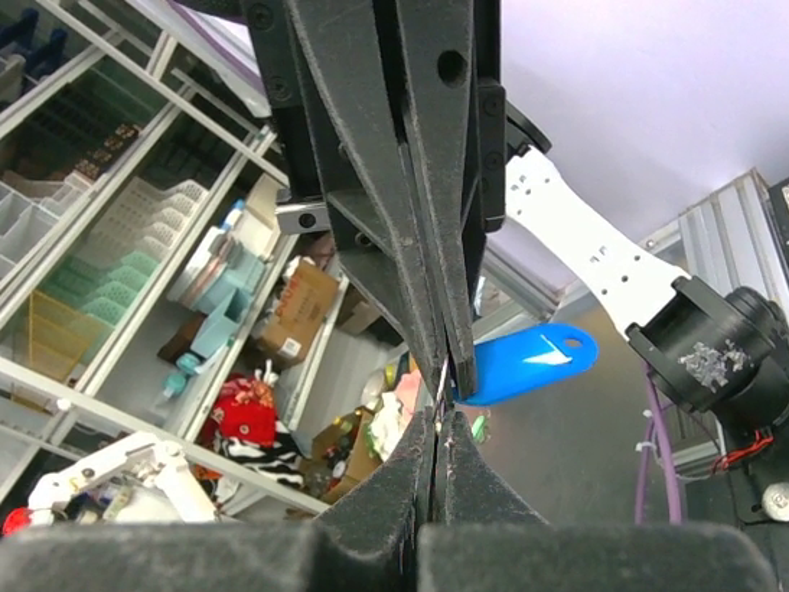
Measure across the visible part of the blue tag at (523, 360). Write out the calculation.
Real size ≈ 1.6 cm
Edge pixels: (515, 333), (533, 389)
Size in pixels = √((533 − 515)² + (389 − 333)²) = 59 px
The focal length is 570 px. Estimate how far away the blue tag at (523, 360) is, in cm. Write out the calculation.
Distance = focal length × real size ÷ size in pixels = 570 × 1.6 ÷ 59 = 15.5 cm
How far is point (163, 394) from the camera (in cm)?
211.4
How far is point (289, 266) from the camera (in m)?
2.407
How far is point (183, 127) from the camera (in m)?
2.412
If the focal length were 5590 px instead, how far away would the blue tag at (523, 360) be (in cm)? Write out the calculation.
Distance = focal length × real size ÷ size in pixels = 5590 × 1.6 ÷ 59 = 151.6 cm
